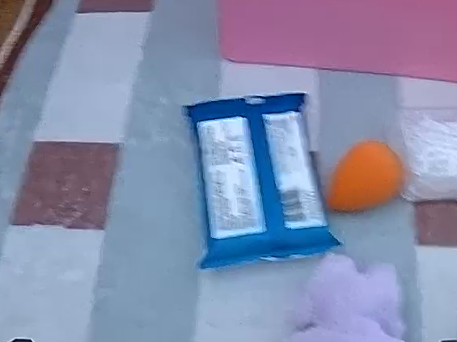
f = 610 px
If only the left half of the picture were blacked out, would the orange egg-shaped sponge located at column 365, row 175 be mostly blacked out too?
no
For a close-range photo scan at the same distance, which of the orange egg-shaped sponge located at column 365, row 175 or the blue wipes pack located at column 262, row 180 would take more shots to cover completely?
the blue wipes pack
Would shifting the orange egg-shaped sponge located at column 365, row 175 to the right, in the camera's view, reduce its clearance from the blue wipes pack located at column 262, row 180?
no
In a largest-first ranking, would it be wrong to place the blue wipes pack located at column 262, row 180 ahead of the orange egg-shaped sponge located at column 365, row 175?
no
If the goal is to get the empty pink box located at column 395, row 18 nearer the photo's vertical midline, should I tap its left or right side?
right
